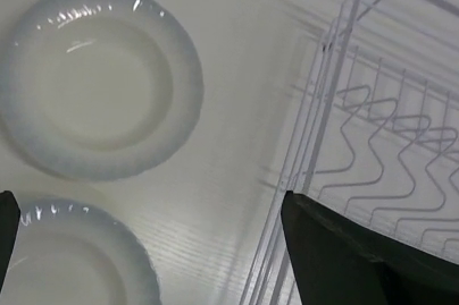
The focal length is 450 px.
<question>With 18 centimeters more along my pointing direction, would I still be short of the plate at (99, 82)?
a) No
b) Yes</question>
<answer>b)</answer>
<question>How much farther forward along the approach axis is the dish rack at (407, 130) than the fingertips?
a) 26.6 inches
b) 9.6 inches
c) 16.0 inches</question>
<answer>b)</answer>
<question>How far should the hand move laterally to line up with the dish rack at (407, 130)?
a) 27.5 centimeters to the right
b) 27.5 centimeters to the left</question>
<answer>a)</answer>
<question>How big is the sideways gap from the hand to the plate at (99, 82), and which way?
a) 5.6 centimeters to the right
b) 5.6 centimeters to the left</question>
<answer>b)</answer>
